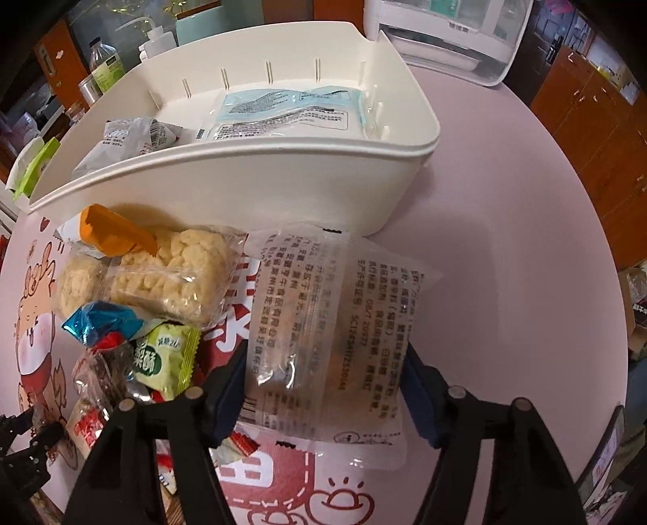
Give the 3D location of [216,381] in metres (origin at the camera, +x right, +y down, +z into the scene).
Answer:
(-0.040, 0.039, 0.080)

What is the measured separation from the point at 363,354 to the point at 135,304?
13.5cm

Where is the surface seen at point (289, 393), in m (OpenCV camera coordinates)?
(-0.014, 0.046, 0.092)

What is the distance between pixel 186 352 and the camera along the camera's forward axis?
0.393 ft

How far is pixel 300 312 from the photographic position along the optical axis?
0.316 ft

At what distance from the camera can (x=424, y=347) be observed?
138mm

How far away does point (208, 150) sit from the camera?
79mm

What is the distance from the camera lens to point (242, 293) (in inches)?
5.86

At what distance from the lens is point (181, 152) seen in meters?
0.078

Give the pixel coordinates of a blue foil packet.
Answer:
(101, 323)

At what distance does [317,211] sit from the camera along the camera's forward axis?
12.8 cm

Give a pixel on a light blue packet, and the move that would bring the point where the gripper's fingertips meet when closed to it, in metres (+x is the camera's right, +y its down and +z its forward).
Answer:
(282,108), offset (-0.035, -0.176, 0.037)

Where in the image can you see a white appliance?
(445, 36)

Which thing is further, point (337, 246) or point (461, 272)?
point (461, 272)

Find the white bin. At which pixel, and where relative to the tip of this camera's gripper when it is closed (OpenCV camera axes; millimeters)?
[282,177], offset (-19, -80, -30)

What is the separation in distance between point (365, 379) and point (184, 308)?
0.325ft

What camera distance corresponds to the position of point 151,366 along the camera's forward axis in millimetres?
110

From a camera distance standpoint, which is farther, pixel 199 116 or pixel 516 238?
pixel 199 116

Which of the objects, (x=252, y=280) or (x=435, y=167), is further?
(x=435, y=167)

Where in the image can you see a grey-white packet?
[134,133]

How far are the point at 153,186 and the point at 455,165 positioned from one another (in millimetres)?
236

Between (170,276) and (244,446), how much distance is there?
10.8cm

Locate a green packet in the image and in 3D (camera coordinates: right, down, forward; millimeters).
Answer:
(165, 359), at (-88, 45, 112)
